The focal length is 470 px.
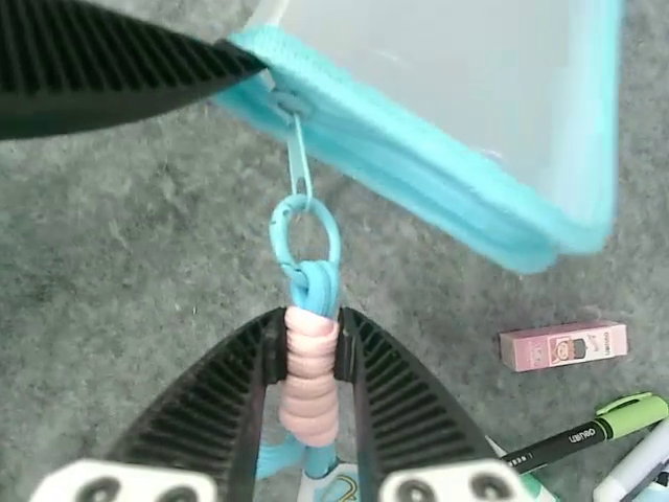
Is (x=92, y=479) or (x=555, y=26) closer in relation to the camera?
(x=92, y=479)

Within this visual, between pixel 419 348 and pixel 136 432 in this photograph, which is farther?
pixel 419 348

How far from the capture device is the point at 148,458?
7.8cm

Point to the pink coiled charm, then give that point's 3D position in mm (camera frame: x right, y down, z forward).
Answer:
[310,382], at (-9, 35, 125)

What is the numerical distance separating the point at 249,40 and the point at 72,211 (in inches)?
5.25

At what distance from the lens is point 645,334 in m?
0.251

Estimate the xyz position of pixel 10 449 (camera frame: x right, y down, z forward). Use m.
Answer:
(-0.149, 0.088, 0.208)

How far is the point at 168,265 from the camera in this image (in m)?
0.214

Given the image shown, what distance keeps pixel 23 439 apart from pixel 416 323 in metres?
0.186

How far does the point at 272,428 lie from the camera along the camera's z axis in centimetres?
22.4

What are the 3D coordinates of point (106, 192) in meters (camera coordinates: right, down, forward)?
(-0.105, -0.026, 0.209)

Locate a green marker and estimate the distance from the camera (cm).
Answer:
(591, 427), 23.2 cm

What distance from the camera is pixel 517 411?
9.58 inches

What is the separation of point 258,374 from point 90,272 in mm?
141

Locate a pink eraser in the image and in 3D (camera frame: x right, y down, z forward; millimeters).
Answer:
[564, 346], at (107, 46, 229)

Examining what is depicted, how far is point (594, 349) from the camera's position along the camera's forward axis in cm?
23.2

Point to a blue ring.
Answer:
[305, 233]

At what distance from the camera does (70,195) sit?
207 mm

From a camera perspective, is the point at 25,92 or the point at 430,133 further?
the point at 430,133

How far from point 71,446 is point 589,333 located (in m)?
0.247

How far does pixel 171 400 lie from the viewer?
9.2 cm
